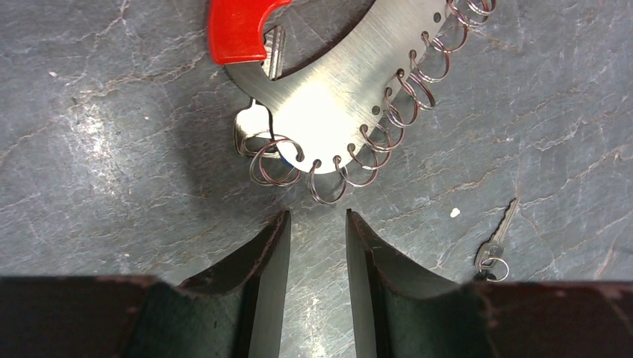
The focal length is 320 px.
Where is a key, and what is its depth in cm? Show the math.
Location: (491, 250)
Edges: (479, 269), (517, 210)
Apparent size = √((517 - 479)² + (269 - 210)²) = 70 px
Actual size ≈ 4.8 cm
Distance from the camera = focal length × actual size / apparent size = 320 × 4.8 / 70 = 21.9 cm
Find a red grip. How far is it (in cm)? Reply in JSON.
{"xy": [238, 16], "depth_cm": 11.5}
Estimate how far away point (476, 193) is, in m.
0.20
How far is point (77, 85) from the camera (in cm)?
10.7
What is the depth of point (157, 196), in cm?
12.8
